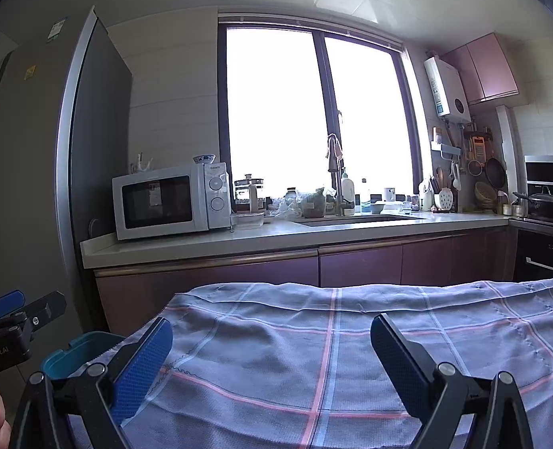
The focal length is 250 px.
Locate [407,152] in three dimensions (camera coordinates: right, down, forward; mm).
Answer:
(1001, -578, 1631)

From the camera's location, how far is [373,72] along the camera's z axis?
5.011ft

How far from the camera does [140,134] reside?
1.107 m

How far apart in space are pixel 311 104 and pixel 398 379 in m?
1.608

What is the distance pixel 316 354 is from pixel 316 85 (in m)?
1.609

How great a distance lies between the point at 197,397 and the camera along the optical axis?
186mm

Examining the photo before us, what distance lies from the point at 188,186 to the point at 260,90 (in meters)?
0.910

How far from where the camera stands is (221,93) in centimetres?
128.6

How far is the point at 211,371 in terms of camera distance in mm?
233

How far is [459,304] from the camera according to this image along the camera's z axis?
1.050 ft

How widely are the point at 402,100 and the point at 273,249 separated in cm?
172.9

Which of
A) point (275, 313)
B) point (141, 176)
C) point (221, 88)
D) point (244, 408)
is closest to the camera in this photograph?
point (244, 408)

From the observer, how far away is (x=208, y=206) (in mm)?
865

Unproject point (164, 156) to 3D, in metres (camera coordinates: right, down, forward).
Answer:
(-0.576, -0.367, 1.150)

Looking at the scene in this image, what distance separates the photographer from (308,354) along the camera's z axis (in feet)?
0.870

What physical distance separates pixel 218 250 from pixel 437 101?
1.955 meters

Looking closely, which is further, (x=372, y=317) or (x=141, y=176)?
(x=141, y=176)

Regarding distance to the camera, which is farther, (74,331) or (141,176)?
(141,176)

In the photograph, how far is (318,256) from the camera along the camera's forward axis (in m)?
0.745

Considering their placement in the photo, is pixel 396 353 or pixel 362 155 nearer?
pixel 396 353

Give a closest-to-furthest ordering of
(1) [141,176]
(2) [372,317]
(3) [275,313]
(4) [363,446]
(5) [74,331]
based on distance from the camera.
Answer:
(4) [363,446] < (2) [372,317] < (3) [275,313] < (5) [74,331] < (1) [141,176]

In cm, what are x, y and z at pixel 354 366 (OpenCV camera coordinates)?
(9.1, 15.7, 23.3)

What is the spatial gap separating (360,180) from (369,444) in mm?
1351
